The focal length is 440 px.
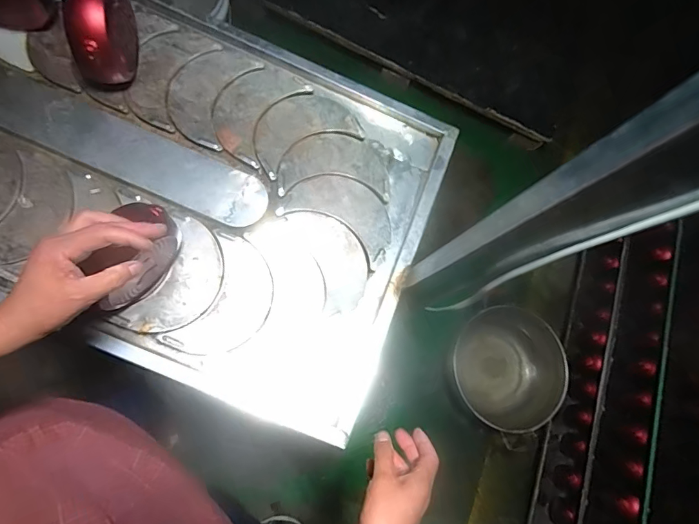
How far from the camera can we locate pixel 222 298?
637mm

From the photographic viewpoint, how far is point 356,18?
150.6cm

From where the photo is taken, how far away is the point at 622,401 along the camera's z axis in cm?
108.8

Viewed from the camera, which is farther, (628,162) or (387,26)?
(387,26)

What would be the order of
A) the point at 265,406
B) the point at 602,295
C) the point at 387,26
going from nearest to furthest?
the point at 265,406 → the point at 602,295 → the point at 387,26

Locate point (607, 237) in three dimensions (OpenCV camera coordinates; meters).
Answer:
(0.190, -0.018, 0.324)

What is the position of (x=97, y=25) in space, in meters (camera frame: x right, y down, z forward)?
(-0.339, -0.317, 0.592)

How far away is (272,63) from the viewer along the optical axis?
73.3 cm

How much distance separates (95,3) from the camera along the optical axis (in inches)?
22.30

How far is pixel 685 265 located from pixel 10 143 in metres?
1.385

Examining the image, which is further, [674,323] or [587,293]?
[587,293]

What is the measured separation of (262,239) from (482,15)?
122.8cm

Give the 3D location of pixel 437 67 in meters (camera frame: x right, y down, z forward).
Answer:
(0.313, -0.692, 1.571)

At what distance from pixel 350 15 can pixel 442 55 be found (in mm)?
343

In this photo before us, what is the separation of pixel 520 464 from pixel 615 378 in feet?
1.440

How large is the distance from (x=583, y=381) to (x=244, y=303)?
1.038m

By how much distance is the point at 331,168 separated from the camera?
0.714 metres

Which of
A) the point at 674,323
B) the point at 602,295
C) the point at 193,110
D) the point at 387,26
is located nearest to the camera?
the point at 193,110

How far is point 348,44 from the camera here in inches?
57.45

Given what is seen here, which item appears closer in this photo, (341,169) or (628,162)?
(628,162)

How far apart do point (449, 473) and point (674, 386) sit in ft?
2.115

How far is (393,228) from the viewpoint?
712mm

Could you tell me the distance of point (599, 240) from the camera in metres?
0.332
